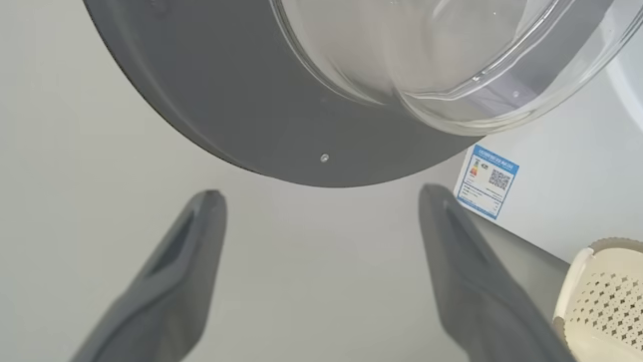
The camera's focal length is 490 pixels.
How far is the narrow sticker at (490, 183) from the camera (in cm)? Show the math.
Actual size ~ 6.2 cm
Edges: (465, 172), (508, 192)
Size in pixels = sqrt((508 - 465)**2 + (192 - 172)**2) = 47 px
Distance from the camera = focal length * actual size / size in pixels = 490 * 6.2 / 47 = 64.6 cm
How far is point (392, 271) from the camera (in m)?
0.632
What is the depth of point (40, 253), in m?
0.594
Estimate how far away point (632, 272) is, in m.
0.540
